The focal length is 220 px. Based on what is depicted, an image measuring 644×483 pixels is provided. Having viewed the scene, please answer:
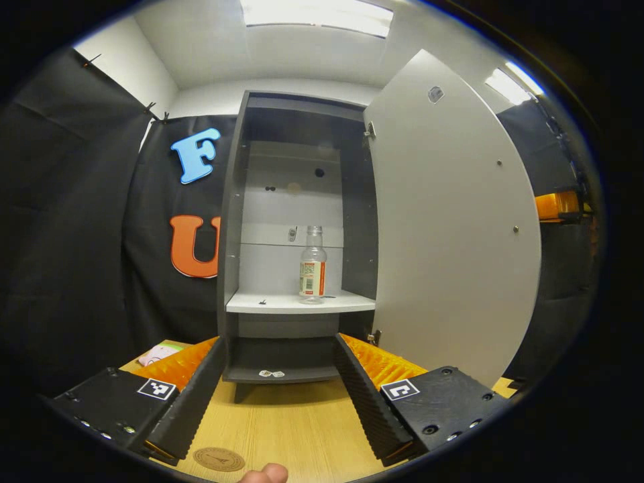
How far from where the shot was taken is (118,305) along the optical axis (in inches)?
22.10

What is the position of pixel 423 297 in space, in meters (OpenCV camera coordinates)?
(0.175, 0.104, 0.324)

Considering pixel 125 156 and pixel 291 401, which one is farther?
pixel 125 156

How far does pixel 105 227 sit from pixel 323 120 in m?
0.922

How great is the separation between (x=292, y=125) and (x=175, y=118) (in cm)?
81.4

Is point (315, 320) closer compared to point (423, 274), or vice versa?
point (423, 274)

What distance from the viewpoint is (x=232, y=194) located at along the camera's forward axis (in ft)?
1.354

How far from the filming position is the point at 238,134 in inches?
15.88

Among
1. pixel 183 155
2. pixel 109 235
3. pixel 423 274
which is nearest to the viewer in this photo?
pixel 423 274

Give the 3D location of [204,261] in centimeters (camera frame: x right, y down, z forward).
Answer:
(-44.9, 8.8, 73.8)

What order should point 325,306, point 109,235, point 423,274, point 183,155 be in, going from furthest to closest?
1. point 183,155
2. point 109,235
3. point 325,306
4. point 423,274

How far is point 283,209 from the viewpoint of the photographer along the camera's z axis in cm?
66.9

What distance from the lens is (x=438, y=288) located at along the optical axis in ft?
0.969

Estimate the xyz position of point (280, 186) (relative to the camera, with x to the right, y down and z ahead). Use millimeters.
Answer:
(-131, -207, 672)

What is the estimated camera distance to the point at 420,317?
32.1 centimetres

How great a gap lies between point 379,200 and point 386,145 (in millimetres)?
149

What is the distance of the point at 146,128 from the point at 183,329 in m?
1.113

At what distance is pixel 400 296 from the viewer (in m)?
0.384

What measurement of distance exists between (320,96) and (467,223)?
550 millimetres

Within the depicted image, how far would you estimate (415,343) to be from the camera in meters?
0.314

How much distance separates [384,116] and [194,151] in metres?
0.844

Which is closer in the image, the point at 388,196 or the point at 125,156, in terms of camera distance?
the point at 388,196

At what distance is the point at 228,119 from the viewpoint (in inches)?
34.41
